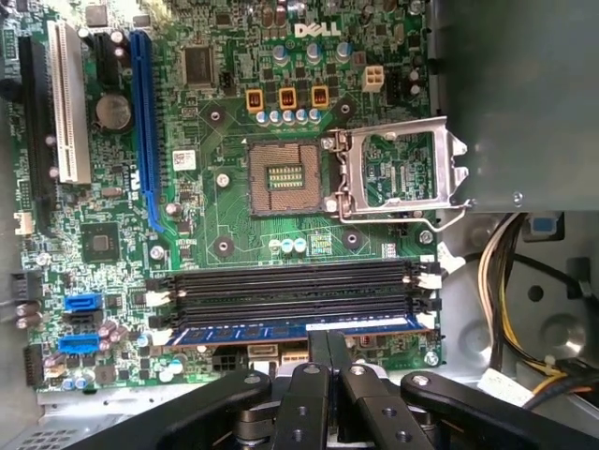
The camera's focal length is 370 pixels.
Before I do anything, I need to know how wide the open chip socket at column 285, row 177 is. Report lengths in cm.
4.0 cm.
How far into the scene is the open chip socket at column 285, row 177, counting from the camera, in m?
0.214 m.
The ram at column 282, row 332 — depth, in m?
0.196 m.
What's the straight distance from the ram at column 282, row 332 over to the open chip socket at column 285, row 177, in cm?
8.6 cm.
